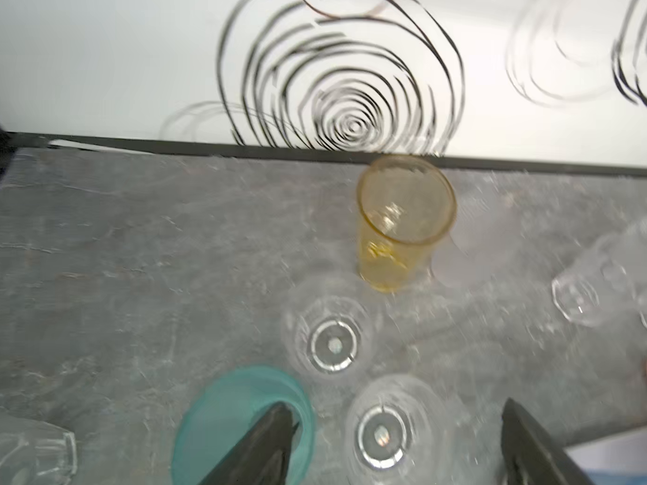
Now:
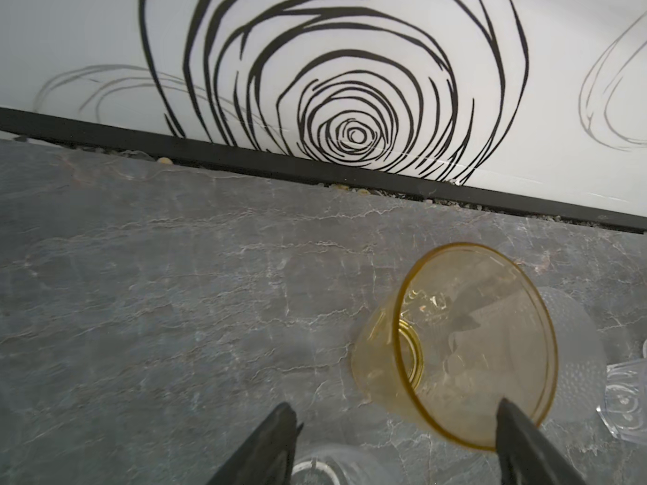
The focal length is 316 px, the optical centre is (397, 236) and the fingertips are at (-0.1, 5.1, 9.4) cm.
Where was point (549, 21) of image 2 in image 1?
[462, 25]
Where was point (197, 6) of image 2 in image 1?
[247, 58]
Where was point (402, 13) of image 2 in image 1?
[367, 39]
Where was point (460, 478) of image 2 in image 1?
[440, 338]
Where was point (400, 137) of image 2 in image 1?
[385, 123]
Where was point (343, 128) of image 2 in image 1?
[344, 122]
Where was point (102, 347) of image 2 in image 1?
[211, 259]
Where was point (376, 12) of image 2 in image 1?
[352, 41]
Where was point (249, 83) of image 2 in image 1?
[280, 101]
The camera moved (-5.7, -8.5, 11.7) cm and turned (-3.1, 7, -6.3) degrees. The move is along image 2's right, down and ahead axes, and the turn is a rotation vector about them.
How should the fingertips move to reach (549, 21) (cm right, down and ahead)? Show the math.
Match in image 1: (462, 25)
Lens distortion: small
With the camera's turn undone = (462, 25) rotated by (3.1, -7, 6.3) degrees = (448, 11)
Shift in x = 448 - 549 = -101 px
Pixels from centre = 448 - 397 = 51 px
Depth = (focal length * move right - pixels from centre * move ahead) / shift = (316 * (-5.7) - 51 * 11.7) / (-101) = (-1801.2 - 596.7) / (-101) = -2397.9 / (-101) = 23.7 cm
Right of the camera ≈ 11.4 cm
Down from the camera ≈ -15.1 cm
From the fingertips = (right, down, depth) - fingertips = (11.4, -15.1, 23.7) - (-0.1, 5.1, 9.4) = (11.5, -20.2, 14.3) cm
Between the fingers? no
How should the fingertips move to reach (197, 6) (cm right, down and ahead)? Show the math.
Match in image 1: (247, 58)
Lens distortion: small, but non-square pixels can throw off triangulation
Depth by eye ≈ 21.0 cm
Right of the camera ≈ -13.3 cm
Down from the camera ≈ -14.3 cm
From the fingertips = (right, down, depth) - fingertips = (-13.3, -14.3, 21.0) - (-0.1, 5.1, 9.4) = (-13.2, -19.4, 11.6) cm
Between the fingers? no
